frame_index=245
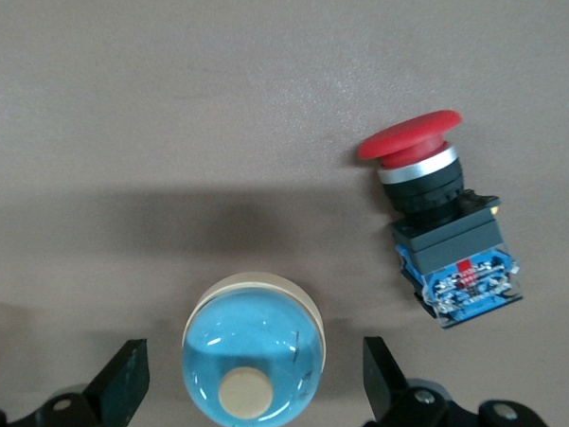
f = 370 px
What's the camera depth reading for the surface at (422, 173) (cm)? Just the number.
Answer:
12.9
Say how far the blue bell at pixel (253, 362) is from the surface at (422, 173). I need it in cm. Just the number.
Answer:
9.1
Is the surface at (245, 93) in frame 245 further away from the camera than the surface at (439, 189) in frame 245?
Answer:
Yes.
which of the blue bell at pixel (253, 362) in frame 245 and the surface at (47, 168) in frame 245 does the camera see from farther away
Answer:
surface at (47, 168) in frame 245
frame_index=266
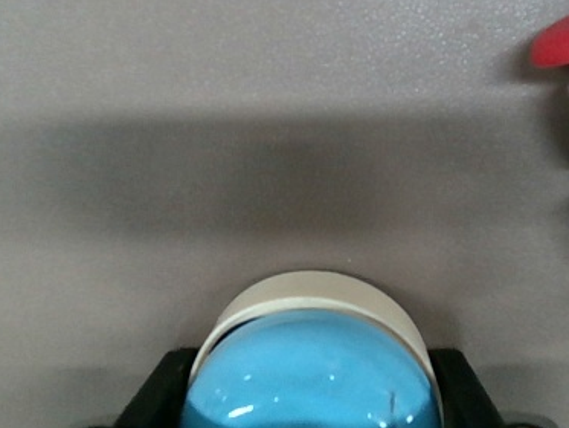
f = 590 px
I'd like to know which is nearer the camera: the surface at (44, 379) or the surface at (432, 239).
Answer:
surface at (432, 239)
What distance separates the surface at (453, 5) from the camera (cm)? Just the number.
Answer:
12.7
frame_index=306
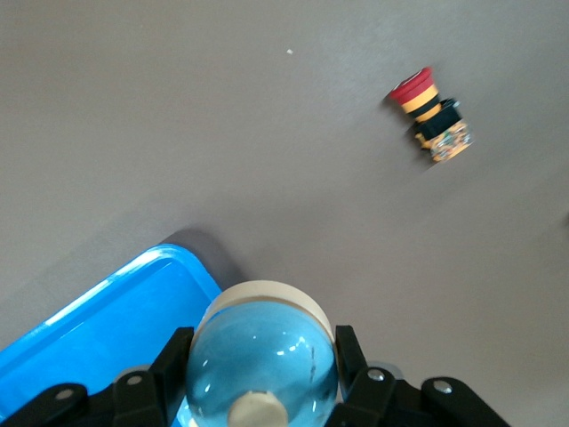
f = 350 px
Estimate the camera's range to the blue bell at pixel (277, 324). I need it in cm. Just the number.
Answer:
11.9
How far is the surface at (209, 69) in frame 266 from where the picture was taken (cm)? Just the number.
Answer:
13.9
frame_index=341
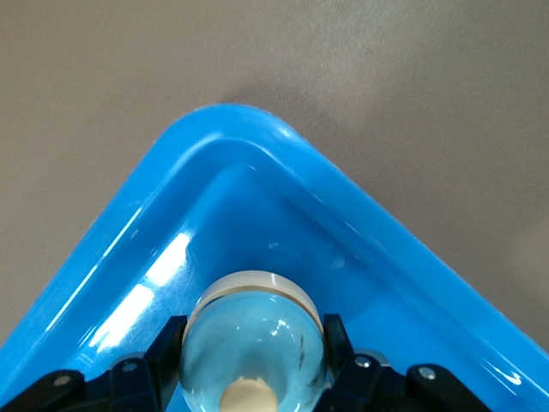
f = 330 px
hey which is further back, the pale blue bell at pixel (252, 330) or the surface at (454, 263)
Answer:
surface at (454, 263)
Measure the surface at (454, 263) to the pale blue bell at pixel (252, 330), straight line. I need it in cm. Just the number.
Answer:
11.1
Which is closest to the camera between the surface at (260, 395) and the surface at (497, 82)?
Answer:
surface at (260, 395)
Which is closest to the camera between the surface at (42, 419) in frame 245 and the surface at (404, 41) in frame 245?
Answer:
surface at (42, 419) in frame 245
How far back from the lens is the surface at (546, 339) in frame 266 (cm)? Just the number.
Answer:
14.3
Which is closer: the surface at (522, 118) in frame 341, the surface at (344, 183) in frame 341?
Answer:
surface at (344, 183) in frame 341
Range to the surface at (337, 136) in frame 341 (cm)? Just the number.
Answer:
15.8
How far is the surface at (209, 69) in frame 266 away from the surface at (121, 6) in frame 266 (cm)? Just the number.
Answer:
2.5
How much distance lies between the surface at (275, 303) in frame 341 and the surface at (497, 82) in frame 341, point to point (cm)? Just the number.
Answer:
14.0
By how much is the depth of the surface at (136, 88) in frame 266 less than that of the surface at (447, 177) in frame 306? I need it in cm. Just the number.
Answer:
18.5
